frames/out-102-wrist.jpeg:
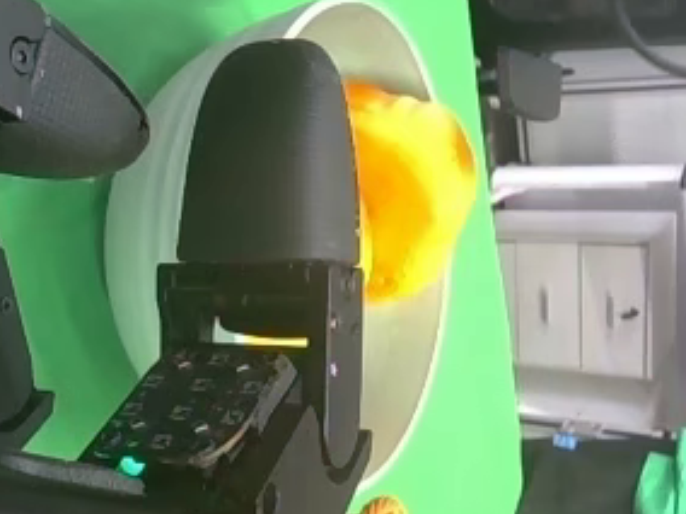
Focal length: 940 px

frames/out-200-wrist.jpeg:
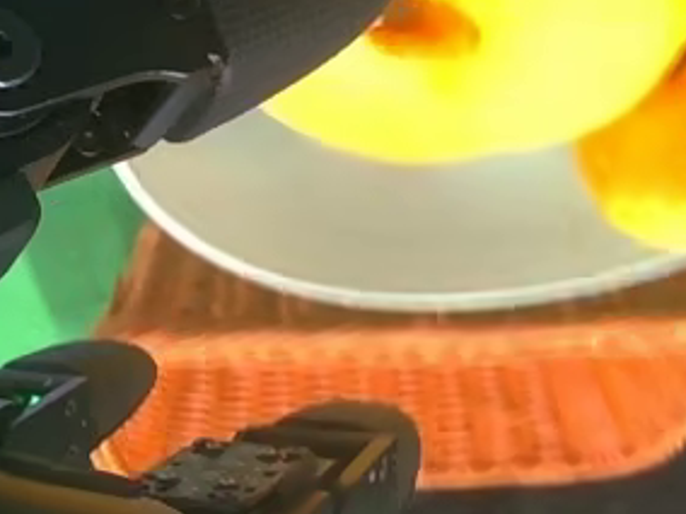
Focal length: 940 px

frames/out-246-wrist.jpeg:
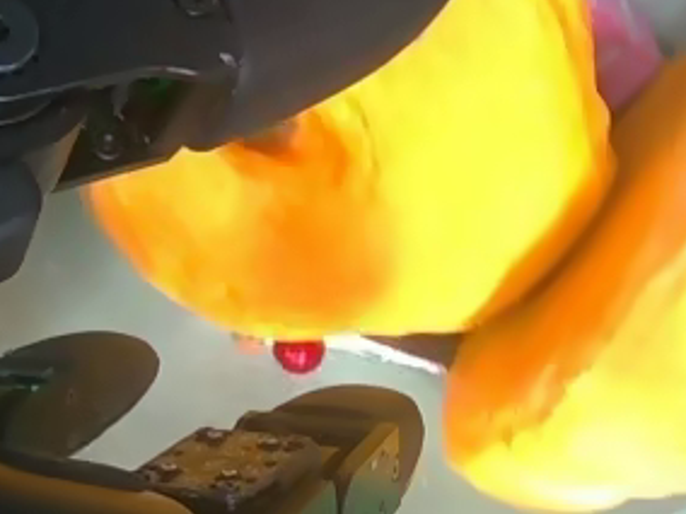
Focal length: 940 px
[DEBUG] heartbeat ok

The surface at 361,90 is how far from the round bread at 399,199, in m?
0.02m
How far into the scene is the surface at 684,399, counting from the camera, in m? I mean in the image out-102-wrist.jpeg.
2.19m
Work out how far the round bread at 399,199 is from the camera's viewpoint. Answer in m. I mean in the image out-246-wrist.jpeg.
0.18m
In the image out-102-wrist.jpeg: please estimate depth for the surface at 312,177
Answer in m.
0.17m
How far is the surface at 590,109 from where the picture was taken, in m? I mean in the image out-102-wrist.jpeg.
2.30m
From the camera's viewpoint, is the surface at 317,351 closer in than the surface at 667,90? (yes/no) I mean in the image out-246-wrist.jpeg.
no
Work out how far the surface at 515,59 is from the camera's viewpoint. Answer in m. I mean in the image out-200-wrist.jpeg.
0.23m
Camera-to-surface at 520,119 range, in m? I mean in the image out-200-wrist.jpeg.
0.24m
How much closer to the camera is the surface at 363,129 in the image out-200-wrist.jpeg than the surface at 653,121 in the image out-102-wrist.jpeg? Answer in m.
2.02m
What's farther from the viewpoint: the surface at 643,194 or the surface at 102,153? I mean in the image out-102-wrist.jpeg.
the surface at 643,194
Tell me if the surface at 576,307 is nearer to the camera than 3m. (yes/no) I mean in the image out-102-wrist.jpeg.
yes
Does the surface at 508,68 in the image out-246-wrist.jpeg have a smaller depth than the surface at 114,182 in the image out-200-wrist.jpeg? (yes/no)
yes
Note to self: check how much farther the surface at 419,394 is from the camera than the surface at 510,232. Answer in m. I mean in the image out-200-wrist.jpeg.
0.21m
